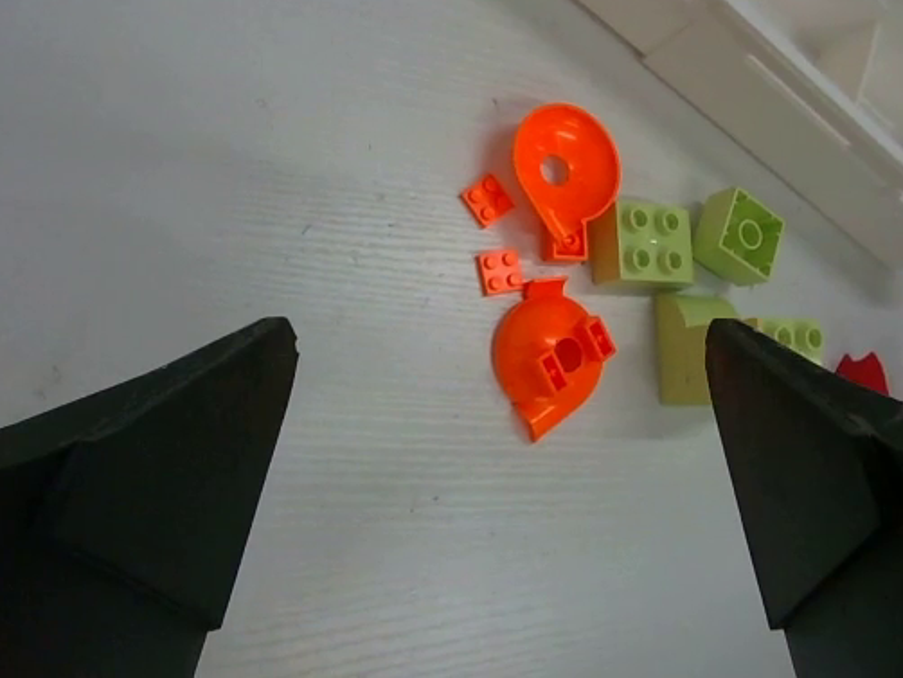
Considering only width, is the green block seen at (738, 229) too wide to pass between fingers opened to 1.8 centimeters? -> yes
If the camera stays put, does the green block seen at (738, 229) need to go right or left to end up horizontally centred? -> left
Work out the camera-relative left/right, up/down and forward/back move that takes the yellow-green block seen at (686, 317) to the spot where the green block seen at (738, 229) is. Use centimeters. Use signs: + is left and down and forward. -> (-2.6, -3.6, 1.8)
